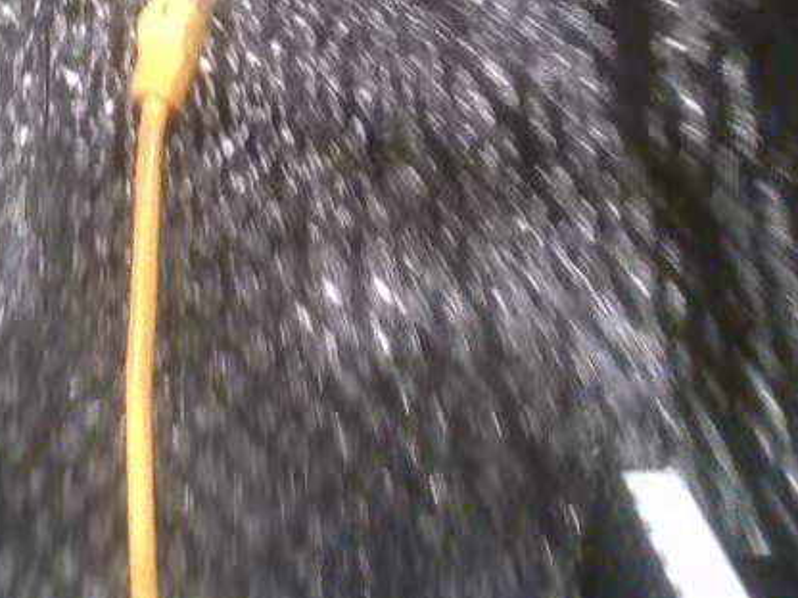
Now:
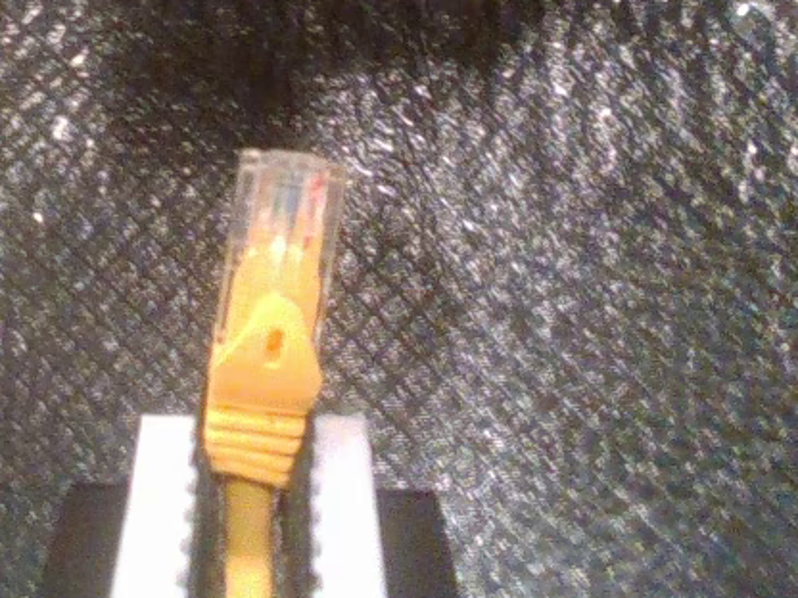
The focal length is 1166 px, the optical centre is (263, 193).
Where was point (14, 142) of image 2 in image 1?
out of view
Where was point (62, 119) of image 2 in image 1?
out of view
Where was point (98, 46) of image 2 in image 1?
out of view
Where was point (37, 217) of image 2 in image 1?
out of view
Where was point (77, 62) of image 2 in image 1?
out of view
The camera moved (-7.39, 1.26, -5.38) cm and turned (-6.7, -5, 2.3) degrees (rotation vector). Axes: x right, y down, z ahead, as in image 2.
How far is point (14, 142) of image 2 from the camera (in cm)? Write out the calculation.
Same point in image 1: out of view, so can't triangulate
Depth by eye: about 33.0 cm
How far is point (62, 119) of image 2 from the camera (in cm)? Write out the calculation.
Same point in image 1: out of view, so can't triangulate
Depth by eye: about 33.1 cm
